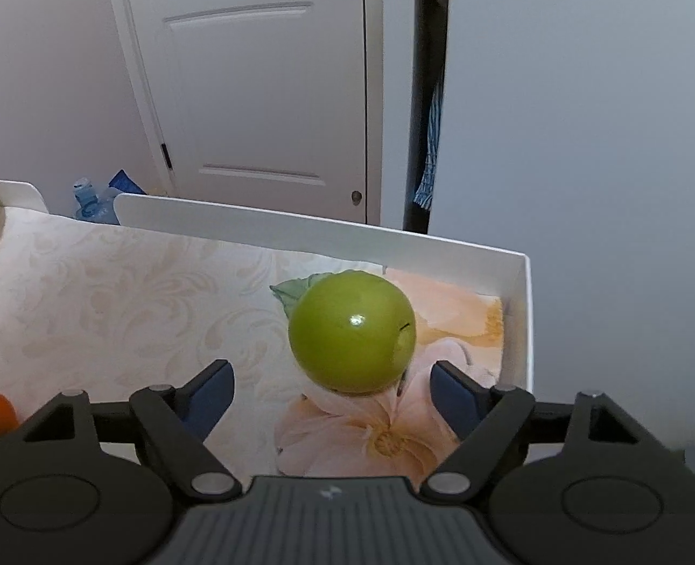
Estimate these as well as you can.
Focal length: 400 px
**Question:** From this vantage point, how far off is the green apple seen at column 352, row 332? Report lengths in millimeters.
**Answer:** 152 mm.

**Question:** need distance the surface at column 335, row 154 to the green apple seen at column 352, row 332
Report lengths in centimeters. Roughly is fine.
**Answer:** 109 cm.

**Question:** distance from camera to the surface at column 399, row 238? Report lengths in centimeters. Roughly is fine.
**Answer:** 20 cm.

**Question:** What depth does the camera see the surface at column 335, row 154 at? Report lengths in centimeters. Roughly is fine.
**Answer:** 116 cm.

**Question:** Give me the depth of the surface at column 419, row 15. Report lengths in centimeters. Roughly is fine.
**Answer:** 18 cm.

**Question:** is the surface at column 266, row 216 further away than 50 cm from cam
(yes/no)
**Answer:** No.

